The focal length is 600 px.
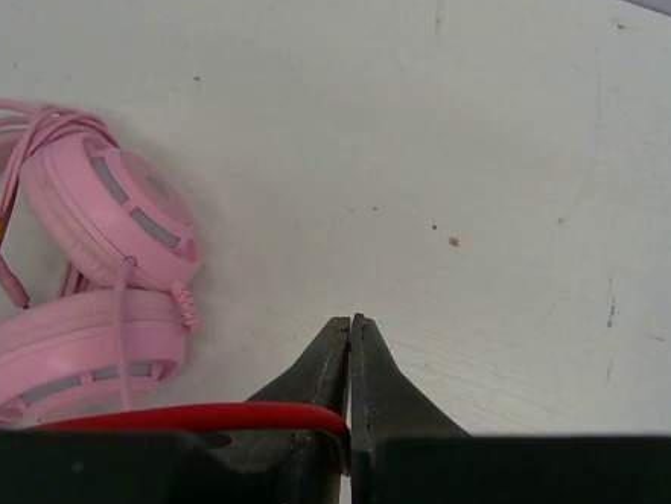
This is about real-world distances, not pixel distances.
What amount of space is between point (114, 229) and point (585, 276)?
0.284 meters

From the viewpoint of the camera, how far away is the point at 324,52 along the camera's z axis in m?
0.422

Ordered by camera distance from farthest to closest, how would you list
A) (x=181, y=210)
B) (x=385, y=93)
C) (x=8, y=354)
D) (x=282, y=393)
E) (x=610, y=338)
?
(x=385, y=93) → (x=610, y=338) → (x=181, y=210) → (x=8, y=354) → (x=282, y=393)

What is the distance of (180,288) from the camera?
1.057 feet

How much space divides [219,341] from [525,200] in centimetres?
22.0

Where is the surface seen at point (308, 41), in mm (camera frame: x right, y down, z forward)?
(-19, -148, 424)

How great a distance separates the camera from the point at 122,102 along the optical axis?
1.369ft

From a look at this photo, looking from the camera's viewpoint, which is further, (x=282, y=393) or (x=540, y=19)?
(x=540, y=19)

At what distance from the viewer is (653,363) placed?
366 mm

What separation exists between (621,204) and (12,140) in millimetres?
381

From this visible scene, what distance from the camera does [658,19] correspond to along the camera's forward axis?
0.422m

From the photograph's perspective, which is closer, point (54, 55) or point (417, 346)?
point (417, 346)

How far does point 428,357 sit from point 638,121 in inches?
8.76

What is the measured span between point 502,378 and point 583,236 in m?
0.109

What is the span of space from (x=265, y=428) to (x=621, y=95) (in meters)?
0.414

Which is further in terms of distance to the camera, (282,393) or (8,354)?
(8,354)

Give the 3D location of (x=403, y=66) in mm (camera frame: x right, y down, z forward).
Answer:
(49, -130, 418)

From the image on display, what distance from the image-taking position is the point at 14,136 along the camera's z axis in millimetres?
352

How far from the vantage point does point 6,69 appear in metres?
0.426

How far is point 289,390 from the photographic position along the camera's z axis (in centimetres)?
9.6

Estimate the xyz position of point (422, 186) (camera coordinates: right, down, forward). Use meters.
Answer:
(0.059, -0.044, 0.398)

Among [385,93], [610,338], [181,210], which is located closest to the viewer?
[181,210]

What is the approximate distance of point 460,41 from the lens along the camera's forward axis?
0.421 meters
